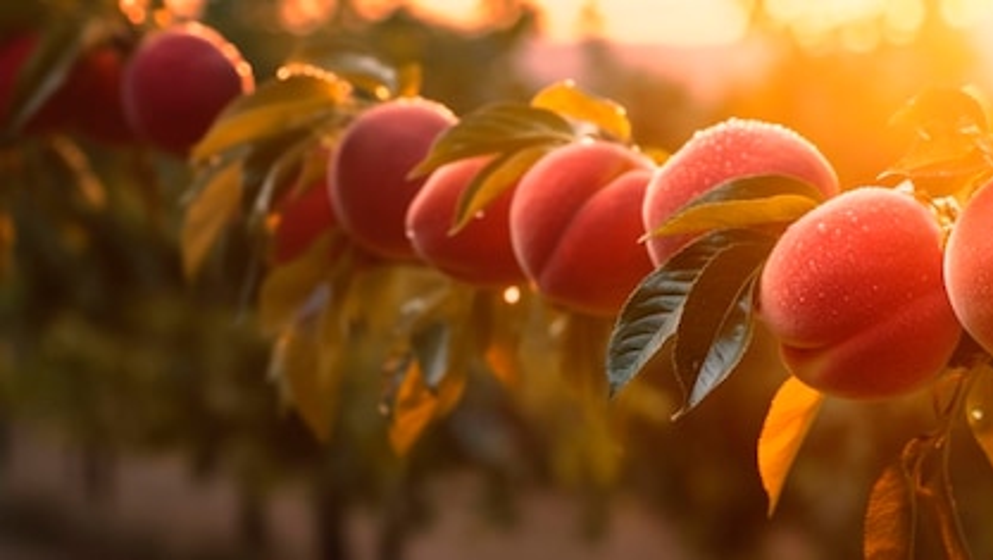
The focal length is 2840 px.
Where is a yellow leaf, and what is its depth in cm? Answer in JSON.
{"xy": [272, 113], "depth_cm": 125.9}
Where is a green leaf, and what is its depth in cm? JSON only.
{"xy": [717, 315], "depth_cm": 92.2}
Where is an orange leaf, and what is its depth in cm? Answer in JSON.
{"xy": [784, 434], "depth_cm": 100.9}
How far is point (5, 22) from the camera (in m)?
1.53
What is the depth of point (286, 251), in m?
1.31
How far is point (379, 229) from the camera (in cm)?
120.3
